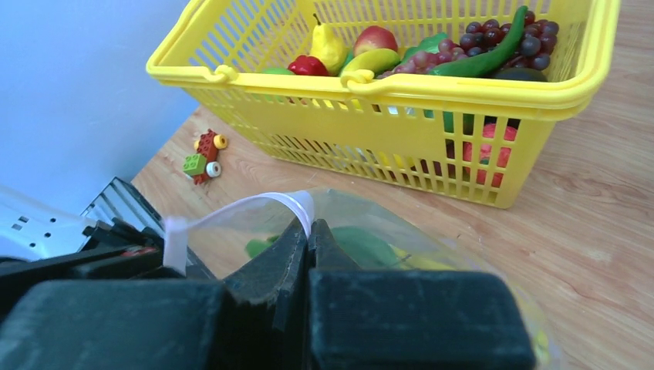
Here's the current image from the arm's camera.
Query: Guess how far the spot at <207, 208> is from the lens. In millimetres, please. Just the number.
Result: 585
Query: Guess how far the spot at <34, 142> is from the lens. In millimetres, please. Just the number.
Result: 608
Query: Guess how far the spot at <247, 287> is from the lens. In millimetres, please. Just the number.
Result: 74
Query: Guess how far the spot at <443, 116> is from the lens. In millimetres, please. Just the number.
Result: 259
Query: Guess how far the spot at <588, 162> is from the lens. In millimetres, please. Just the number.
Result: 385
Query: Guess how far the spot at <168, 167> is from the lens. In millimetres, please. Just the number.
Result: 684
